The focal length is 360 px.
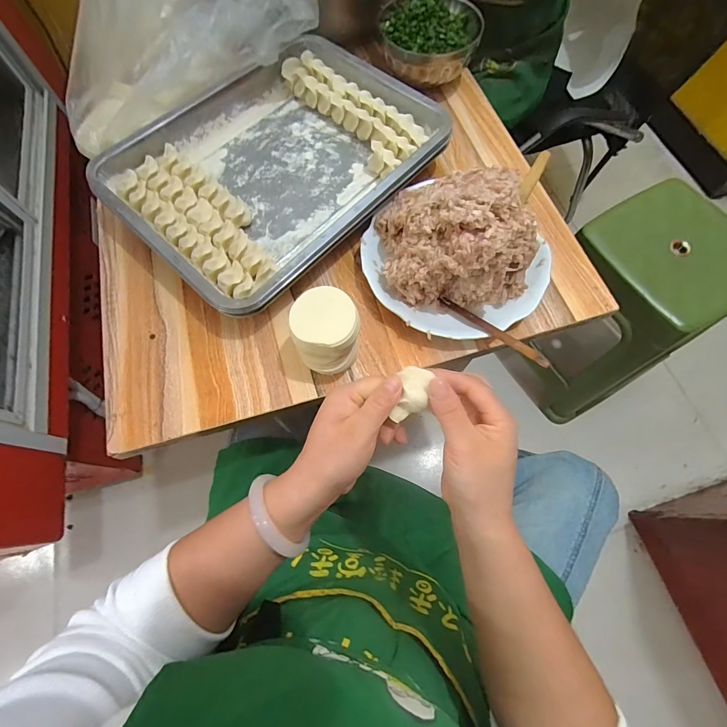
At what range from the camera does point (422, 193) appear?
0.399m

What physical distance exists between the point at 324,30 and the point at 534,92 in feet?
1.756

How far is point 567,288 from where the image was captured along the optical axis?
1.468 ft

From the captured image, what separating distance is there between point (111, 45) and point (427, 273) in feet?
1.720

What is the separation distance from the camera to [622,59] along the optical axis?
0.856 metres

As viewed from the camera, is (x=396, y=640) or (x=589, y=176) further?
(x=589, y=176)

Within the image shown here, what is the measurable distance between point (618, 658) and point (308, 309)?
1175 millimetres

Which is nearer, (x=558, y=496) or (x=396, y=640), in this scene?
(x=396, y=640)

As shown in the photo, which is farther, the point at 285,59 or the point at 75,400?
the point at 75,400

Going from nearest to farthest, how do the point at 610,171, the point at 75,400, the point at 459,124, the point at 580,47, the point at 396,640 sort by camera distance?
the point at 396,640 → the point at 459,124 → the point at 75,400 → the point at 580,47 → the point at 610,171

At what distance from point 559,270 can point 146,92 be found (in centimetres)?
57.4

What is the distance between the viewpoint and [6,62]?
0.778 meters

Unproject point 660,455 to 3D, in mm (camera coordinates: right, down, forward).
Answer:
(815, 253, 986)

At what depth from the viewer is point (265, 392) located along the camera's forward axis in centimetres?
39.8

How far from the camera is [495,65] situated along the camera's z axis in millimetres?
761

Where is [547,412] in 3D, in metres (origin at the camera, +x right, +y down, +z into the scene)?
(0.545, 0.145, 1.063)

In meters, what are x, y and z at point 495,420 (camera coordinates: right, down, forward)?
(0.096, 0.041, 0.262)

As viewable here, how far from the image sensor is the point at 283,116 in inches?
20.41

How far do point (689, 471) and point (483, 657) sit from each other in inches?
42.67

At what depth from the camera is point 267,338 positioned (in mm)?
422

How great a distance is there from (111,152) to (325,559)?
564mm

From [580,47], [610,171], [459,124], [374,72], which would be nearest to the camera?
[374,72]

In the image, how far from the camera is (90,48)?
1.510ft
